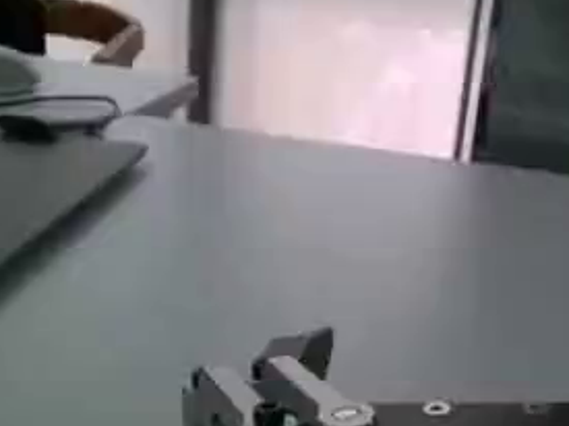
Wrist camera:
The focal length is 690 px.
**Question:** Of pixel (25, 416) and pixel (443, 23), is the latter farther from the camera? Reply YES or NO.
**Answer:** YES

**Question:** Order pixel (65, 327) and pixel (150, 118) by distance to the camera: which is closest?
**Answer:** pixel (65, 327)

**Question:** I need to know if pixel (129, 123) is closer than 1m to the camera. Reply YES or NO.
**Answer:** YES

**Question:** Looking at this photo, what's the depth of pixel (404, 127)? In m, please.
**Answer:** 1.743

